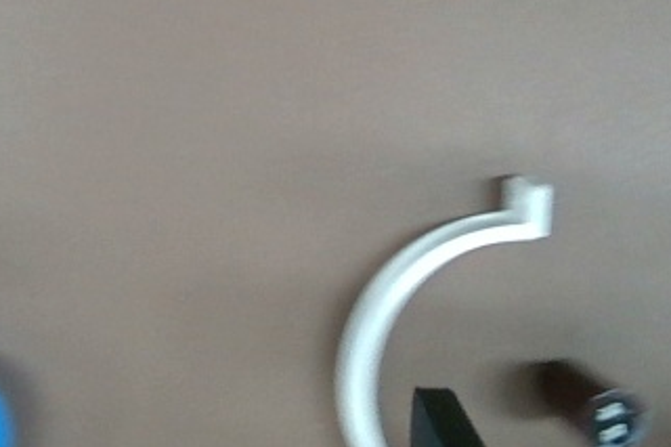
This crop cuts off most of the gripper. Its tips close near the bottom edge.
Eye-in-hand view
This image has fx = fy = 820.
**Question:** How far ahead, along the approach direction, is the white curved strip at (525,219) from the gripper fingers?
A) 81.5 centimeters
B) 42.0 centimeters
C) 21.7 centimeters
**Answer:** C)

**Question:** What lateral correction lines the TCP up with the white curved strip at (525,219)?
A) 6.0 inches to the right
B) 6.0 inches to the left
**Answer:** A)

